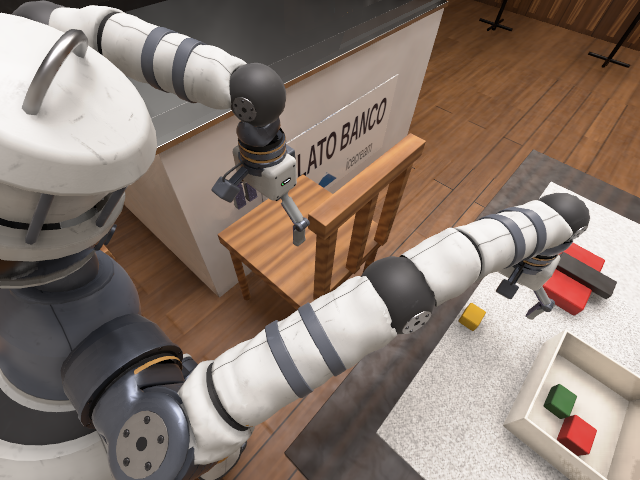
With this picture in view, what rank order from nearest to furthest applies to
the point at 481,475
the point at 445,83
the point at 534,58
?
the point at 481,475 → the point at 445,83 → the point at 534,58

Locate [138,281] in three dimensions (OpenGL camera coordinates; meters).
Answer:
(-0.865, -0.198, -1.605)

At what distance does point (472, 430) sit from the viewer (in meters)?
0.60

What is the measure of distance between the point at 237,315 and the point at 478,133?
2096 millimetres

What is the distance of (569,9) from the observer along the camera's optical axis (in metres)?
3.57

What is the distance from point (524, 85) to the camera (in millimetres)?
2888

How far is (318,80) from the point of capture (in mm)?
1235

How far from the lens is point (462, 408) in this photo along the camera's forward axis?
0.63 meters

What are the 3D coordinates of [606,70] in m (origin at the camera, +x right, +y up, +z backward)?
(2.653, 1.570, -3.119)

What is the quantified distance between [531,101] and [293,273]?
8.943 feet

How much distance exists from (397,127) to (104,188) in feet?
6.56

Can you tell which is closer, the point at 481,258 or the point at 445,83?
the point at 481,258

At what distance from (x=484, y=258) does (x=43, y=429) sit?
554 mm

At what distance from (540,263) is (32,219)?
59.7 centimetres

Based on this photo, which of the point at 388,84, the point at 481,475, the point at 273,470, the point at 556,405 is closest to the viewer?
the point at 481,475

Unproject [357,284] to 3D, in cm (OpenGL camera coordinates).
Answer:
(4.1, -4.9, -37.1)

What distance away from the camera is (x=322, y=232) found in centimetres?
71.5

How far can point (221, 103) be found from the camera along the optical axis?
38.3cm

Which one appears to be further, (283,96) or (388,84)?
(388,84)

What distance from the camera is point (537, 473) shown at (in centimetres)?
57.0

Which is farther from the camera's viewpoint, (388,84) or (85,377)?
(388,84)

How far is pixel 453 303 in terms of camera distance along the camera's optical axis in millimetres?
765

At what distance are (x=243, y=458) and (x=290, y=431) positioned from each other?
0.18 meters
